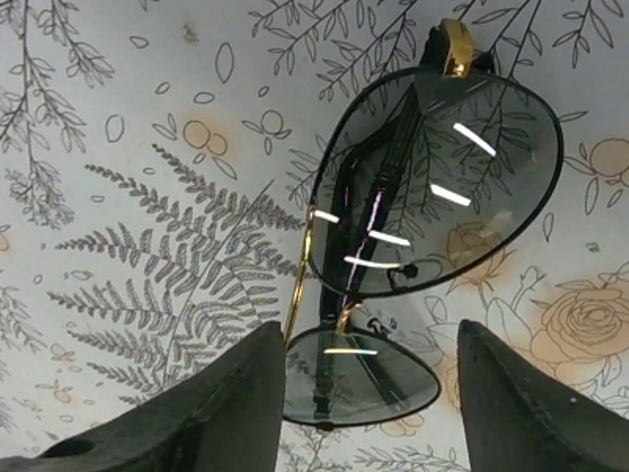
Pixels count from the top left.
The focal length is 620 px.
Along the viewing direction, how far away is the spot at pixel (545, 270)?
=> 16.2cm
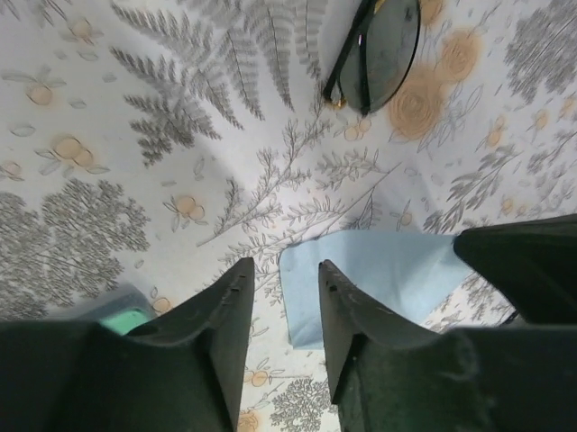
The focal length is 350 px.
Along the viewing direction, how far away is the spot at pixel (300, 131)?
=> 20.0cm
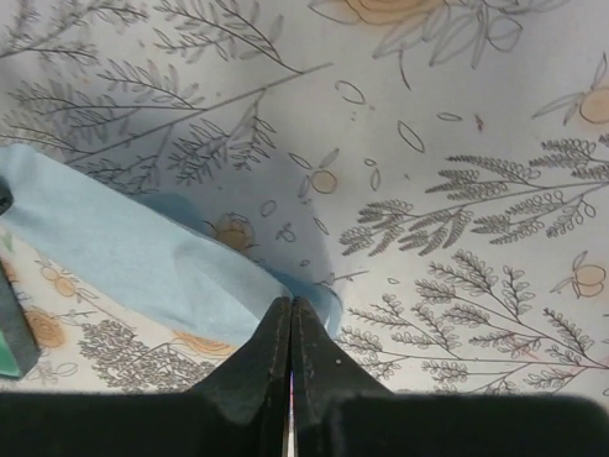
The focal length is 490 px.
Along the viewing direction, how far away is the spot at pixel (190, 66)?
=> 16.9cm
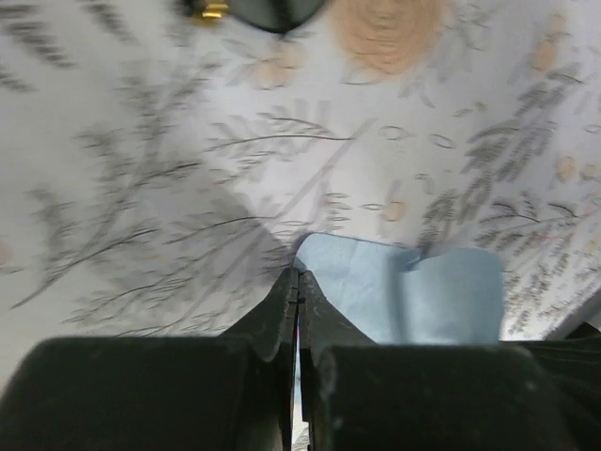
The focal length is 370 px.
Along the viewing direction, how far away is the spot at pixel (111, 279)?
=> 12.7cm
